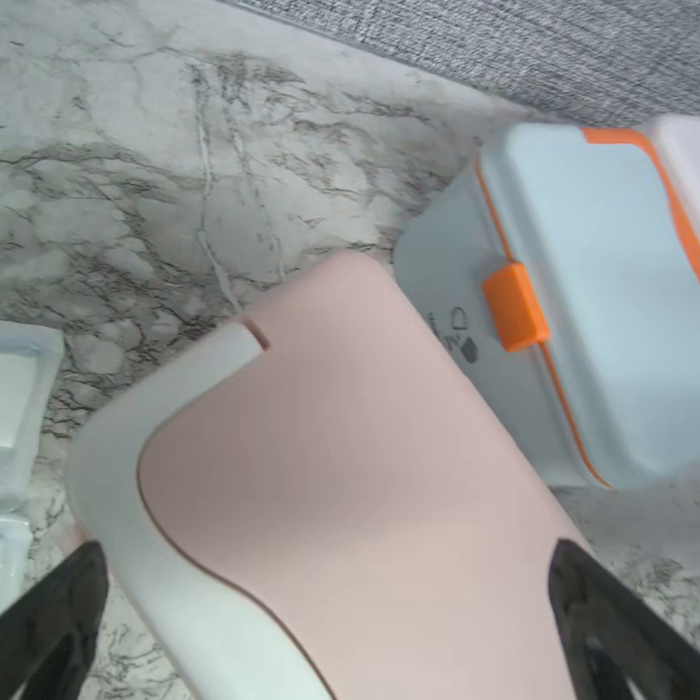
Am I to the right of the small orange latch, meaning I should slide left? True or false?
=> False.
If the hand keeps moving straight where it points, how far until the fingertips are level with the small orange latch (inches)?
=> 7.1
